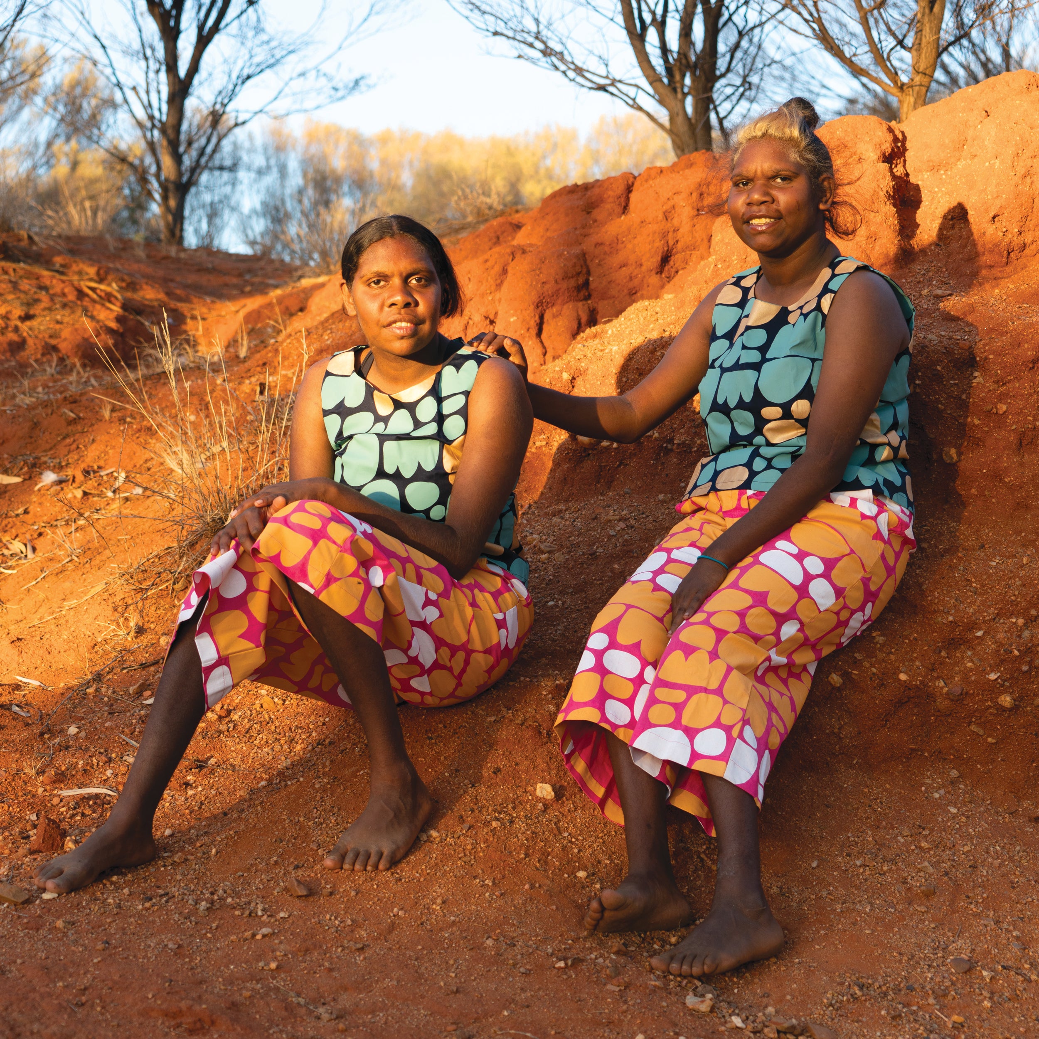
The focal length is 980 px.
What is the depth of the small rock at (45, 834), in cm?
223.6
